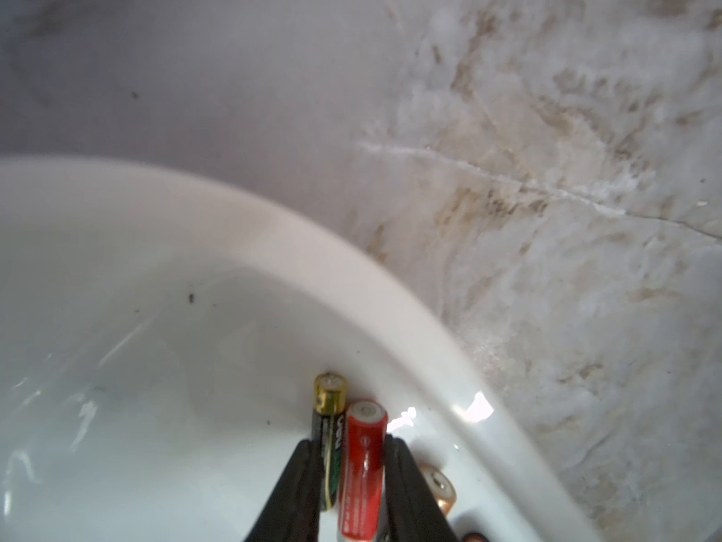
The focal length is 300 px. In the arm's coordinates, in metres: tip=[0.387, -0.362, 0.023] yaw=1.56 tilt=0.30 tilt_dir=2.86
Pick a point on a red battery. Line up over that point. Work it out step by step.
Red battery: at (365, 479)
Where the gripper would land: (353, 454)
Offset right in the picture ≈ 0.003 m
Offset up in the picture ≈ -0.005 m
Picture right, in the arm's axes = (cos(yaw), sin(yaw)) = (cos(1.56), sin(1.56)) = (0.011, 1.000)
Picture up, in the arm's axes = (-sin(yaw), cos(yaw)) = (-1.000, 0.011)
Move = offset right × picture right + offset up × picture up = 0.003 × (0.011, 1.000) + (-0.005) × (-1.000, 0.011) = (0.005, 0.003) m
New position = tip + move = (0.387, -0.362) + (0.005, 0.003) = (0.392, -0.359) m
Distance to move = √(0.005² + 0.003²) = 0.006 m
Lined up before the move (within 0.02 m)? 0.006 < 0.02, so yes
